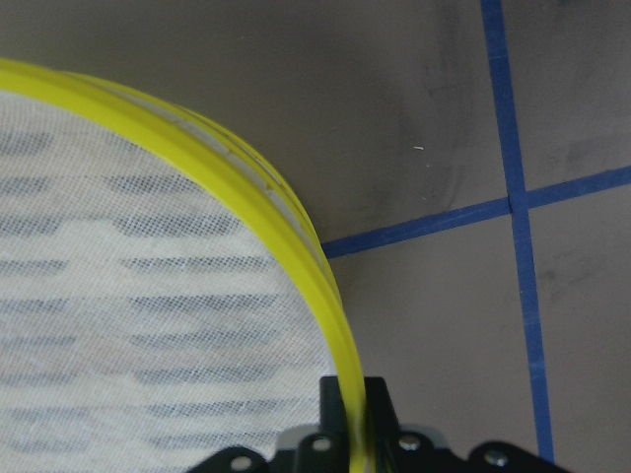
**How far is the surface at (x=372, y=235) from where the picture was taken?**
9.7 in

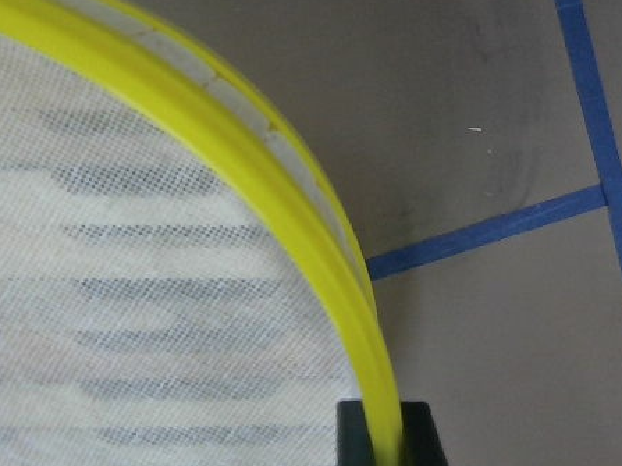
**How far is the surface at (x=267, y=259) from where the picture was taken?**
6.1 in

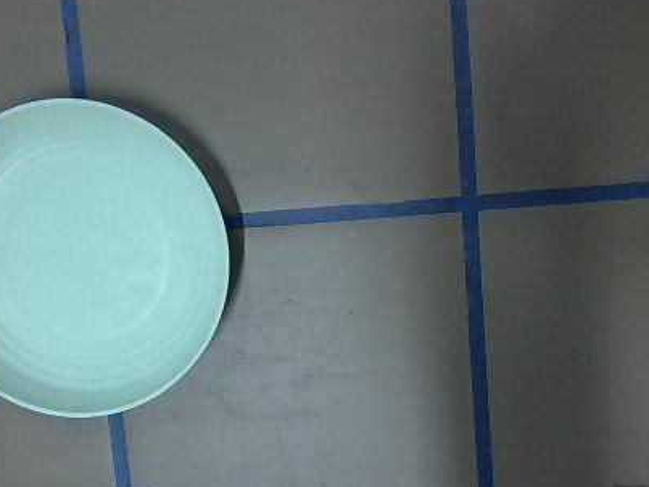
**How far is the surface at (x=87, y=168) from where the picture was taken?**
18.7 in

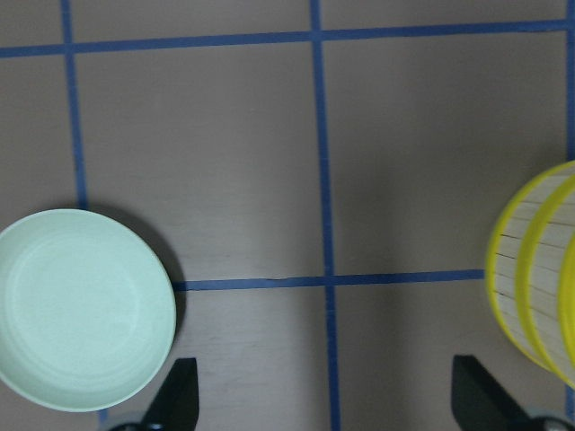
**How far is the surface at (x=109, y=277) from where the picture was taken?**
16.4 in

